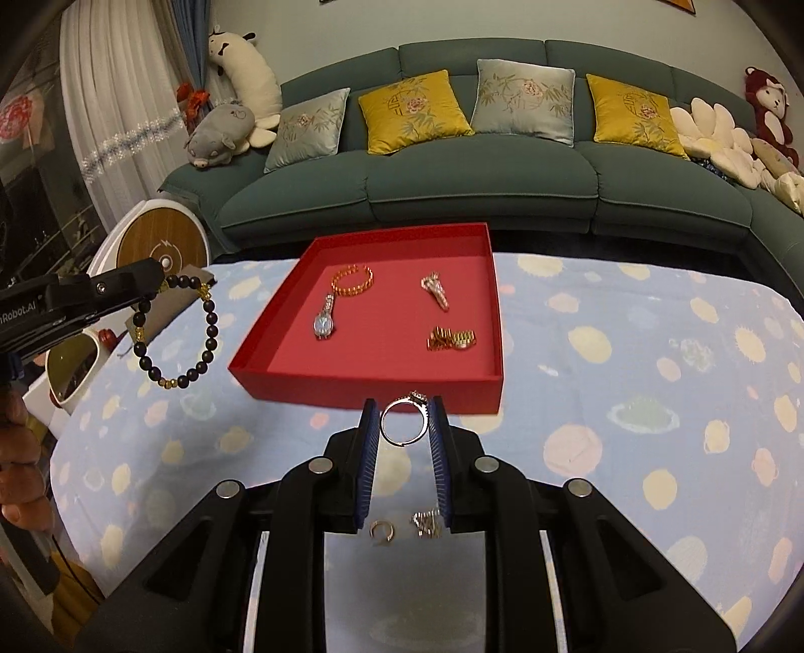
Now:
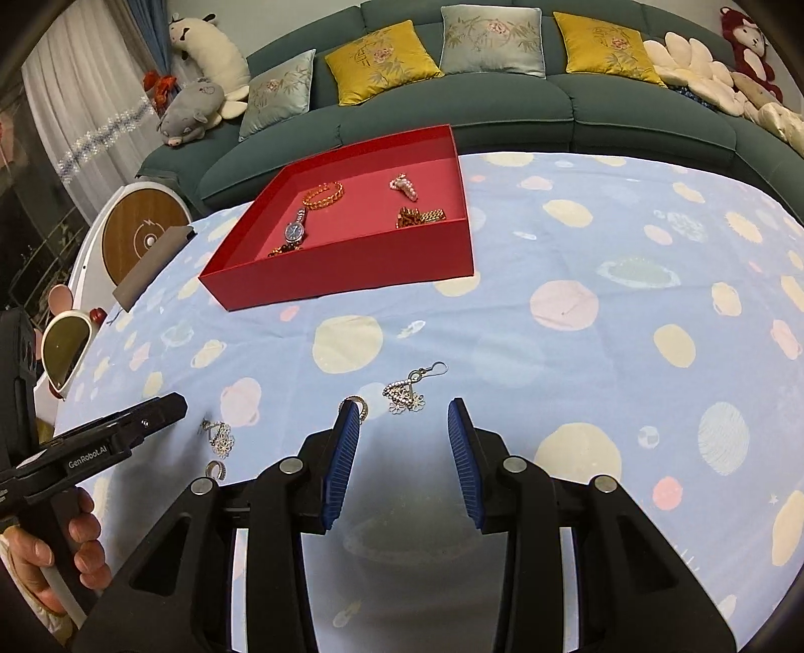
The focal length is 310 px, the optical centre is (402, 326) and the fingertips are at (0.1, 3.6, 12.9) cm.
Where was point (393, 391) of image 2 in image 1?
[419, 521]
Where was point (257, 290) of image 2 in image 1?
[285, 390]
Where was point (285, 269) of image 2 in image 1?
[319, 385]
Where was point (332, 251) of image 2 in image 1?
[370, 382]
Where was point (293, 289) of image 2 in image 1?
[323, 399]
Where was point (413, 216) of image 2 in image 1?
[446, 338]
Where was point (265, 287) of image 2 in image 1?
[294, 390]
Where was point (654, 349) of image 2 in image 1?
[641, 493]
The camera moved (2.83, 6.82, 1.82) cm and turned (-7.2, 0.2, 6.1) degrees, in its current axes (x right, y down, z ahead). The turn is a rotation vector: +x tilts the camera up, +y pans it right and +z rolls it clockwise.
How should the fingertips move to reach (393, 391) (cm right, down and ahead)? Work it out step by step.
Match in image 1: (419, 521)
Lens distortion: too large to triangulate
Depth ≈ 17.7 cm
Right of the camera = (x - centre x) × depth / focal length = (393 - 402) × 17.7 / 310 = -0.5 cm
Down from the camera = (y - centre y) × depth / focal length = (391 - 326) × 17.7 / 310 = 3.7 cm
From the fingertips = (right, down, depth) - fingertips = (-0.5, 3.7, 17.7) - (0.1, 3.6, 12.9) = (-0.6, 0.1, 4.8) cm
If I closed now, would that point be between the fingertips? no
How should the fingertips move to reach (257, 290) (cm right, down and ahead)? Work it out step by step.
Match in image 1: (285, 390)
Lens distortion: too large to triangulate
Depth ≈ 24.6 cm
Right of the camera ≈ -12.6 cm
Down from the camera ≈ -3.1 cm
From the fingertips = (right, down, depth) - fingertips = (-12.6, -3.1, 24.6) - (0.1, 3.6, 12.9) = (-12.7, -6.7, 11.7) cm
If I closed now, would that point be between the fingertips? no
